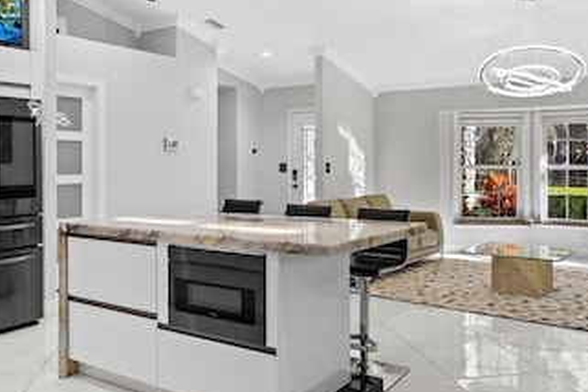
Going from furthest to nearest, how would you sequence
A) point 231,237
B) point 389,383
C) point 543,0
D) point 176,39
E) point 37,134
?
point 176,39, point 543,0, point 37,134, point 389,383, point 231,237

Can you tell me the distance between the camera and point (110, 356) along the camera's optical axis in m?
3.16

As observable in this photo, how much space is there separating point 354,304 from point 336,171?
260cm

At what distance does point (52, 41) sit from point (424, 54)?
170 inches

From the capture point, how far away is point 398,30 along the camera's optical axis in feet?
21.1

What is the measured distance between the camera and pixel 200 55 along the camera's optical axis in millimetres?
6932

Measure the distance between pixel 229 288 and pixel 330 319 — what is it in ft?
1.71

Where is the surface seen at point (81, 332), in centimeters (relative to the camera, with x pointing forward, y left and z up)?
(330, 116, -73)

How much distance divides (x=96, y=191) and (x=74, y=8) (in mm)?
1891

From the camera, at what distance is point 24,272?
4302 mm

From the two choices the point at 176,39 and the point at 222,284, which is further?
the point at 176,39

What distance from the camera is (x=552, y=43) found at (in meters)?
6.29

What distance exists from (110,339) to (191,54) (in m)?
4.35

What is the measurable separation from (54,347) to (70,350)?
667 mm

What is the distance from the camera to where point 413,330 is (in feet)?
14.3

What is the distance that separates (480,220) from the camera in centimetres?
826

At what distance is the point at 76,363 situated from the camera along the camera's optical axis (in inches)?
134

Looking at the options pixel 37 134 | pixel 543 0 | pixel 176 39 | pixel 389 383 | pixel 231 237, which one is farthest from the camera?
pixel 176 39

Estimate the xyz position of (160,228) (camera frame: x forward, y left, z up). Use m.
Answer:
(2.93, 0.65, -0.15)

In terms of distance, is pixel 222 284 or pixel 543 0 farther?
pixel 543 0

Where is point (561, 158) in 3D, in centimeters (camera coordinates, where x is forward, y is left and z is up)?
(787, -354, 51)

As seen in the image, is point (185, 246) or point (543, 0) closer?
point (185, 246)

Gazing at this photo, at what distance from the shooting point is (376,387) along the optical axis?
3.07 metres
